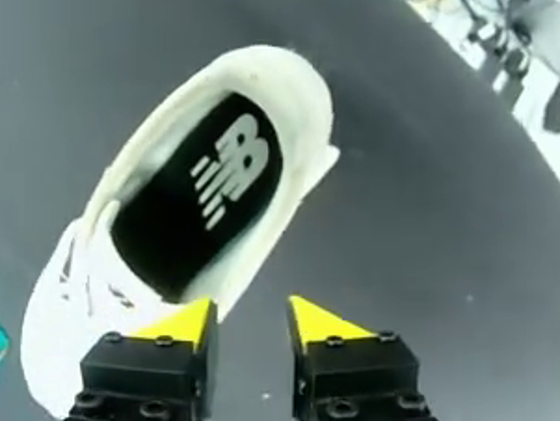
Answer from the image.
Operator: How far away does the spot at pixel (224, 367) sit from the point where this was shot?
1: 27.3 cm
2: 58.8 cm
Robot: 1
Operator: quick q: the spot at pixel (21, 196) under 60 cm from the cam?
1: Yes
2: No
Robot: 1
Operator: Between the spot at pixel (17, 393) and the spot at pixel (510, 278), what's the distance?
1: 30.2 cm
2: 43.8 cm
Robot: 2
